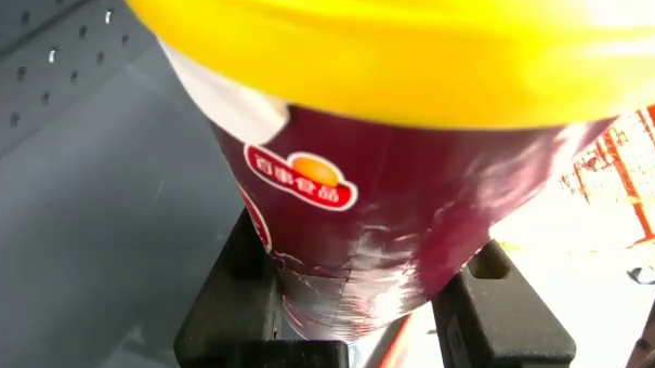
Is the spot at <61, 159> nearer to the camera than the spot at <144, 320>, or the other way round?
The spot at <144, 320>.
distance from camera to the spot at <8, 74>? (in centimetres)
About 19.5 centimetres.
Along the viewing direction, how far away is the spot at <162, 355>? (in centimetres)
About 18.4 centimetres.
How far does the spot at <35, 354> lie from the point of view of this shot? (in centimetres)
About 17.6 centimetres.
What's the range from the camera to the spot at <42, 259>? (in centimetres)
About 19.5 centimetres.
